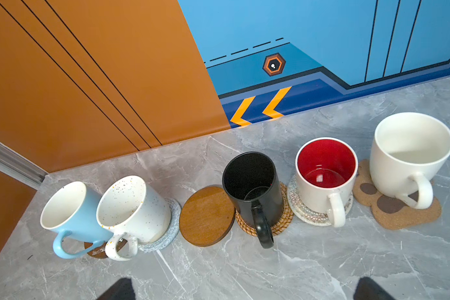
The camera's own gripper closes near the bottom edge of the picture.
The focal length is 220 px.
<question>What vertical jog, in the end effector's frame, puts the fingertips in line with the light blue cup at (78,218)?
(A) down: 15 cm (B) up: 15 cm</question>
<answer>A</answer>
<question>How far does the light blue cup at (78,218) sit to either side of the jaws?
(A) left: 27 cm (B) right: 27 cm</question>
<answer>A</answer>
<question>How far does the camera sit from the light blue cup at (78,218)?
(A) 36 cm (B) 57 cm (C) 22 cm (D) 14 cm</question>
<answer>A</answer>
